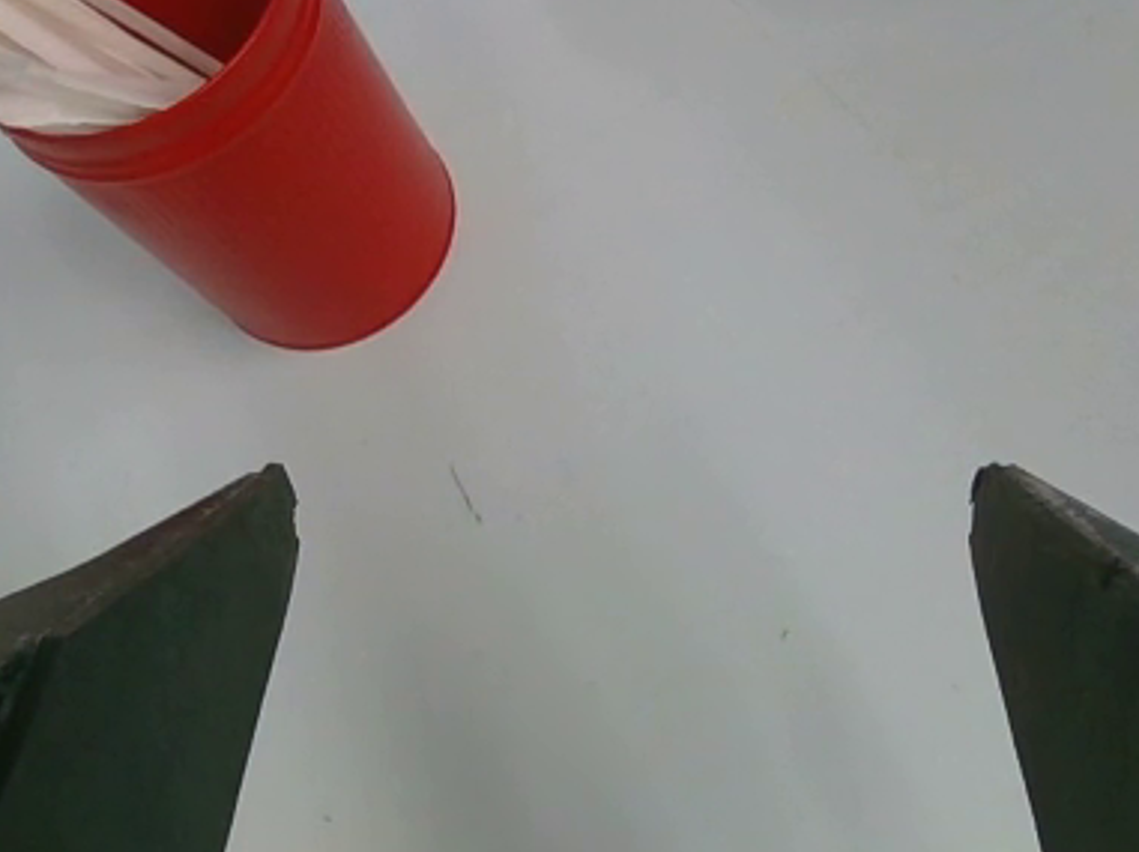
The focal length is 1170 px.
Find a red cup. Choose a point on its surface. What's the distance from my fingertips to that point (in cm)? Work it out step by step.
Where the fingertips would meet: pixel (626, 501), depth ≈ 14.9 cm
Red cup: pixel (288, 186), depth ≈ 36.2 cm
Forward = object depth - fingertip depth = 36.2 - 14.9 = 21.3 cm
Right of the fingertips ≈ -10.8 cm
Down from the fingertips ≈ -7.2 cm
Straight-line distance = √(forward² + right² + down²) = √(21.3² + (-10.8)² + (-7.2)²) = 24.9 cm
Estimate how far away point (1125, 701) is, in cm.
10.3
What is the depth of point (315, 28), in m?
0.34
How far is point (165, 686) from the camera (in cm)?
10.9
